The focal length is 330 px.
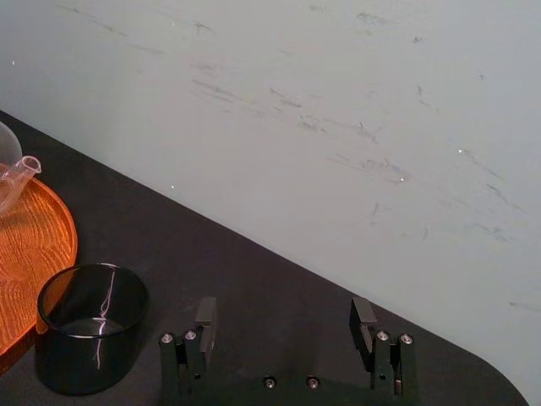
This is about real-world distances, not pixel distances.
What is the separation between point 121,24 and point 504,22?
1.353 feet

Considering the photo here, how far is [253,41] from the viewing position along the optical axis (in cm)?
36.4

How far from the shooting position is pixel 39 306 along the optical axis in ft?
0.643

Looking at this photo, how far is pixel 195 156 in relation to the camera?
1.424 ft

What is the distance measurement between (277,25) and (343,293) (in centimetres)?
31.6

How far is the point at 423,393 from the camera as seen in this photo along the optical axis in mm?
318

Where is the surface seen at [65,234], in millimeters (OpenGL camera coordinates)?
(-204, -26, -325)

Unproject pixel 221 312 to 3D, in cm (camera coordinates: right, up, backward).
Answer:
(-4.8, -9.9, -31.7)

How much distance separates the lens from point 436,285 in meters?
0.392

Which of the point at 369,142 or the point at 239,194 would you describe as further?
the point at 239,194

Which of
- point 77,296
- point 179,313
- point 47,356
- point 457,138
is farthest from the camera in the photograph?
point 457,138

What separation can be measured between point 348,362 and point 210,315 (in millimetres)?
210

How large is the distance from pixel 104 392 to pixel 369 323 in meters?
0.184

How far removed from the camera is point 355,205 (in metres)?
0.389

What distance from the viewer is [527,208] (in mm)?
335

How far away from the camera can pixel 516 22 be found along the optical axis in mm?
288

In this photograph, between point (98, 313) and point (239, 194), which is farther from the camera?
point (239, 194)
